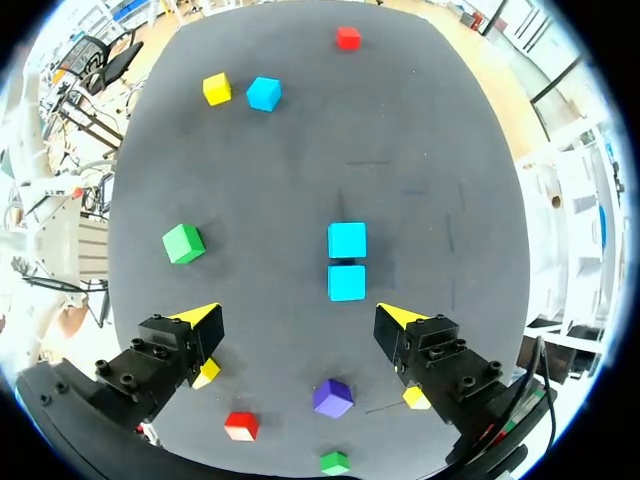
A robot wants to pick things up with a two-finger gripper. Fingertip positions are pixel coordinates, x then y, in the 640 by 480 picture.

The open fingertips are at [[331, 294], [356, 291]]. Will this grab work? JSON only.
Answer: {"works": false, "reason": "too_narrow"}

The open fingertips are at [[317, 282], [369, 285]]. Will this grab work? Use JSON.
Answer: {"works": true}

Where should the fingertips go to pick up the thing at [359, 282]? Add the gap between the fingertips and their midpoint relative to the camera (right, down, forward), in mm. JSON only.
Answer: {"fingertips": [[317, 280], [369, 279]], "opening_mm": 51, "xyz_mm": [35, 45, 196]}

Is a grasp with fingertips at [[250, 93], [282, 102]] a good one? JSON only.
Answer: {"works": true}

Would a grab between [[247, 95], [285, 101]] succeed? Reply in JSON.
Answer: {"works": true}

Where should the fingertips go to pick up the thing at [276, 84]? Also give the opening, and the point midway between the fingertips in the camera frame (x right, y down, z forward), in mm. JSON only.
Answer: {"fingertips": [[245, 91], [288, 106]], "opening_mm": 68, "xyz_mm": [-50, -168, 219]}

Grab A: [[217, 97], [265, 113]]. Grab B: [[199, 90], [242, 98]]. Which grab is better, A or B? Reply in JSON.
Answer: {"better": "B", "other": "finger_hits_object"}

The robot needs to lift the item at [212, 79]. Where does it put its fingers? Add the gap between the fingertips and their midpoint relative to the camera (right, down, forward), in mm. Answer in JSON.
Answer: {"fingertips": [[202, 99], [237, 86]], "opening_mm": 52, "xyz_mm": [-118, -190, 222]}

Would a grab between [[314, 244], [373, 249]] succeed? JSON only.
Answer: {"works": true}

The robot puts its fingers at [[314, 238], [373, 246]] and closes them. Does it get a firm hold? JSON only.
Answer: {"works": true}

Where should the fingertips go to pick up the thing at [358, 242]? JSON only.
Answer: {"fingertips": [[317, 243], [371, 241]]}

